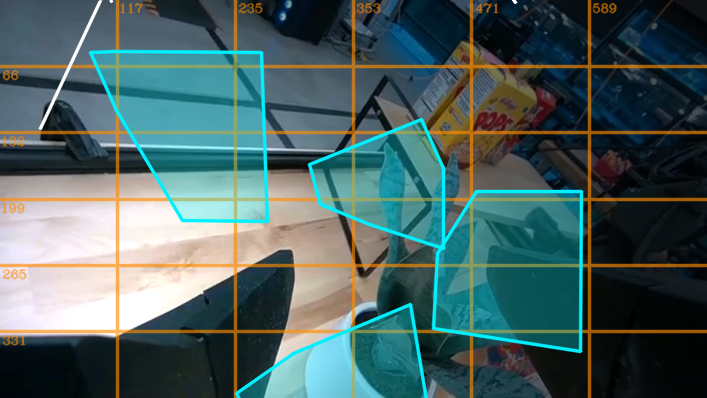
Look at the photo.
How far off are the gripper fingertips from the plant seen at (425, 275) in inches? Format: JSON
{"answer_in": 3}
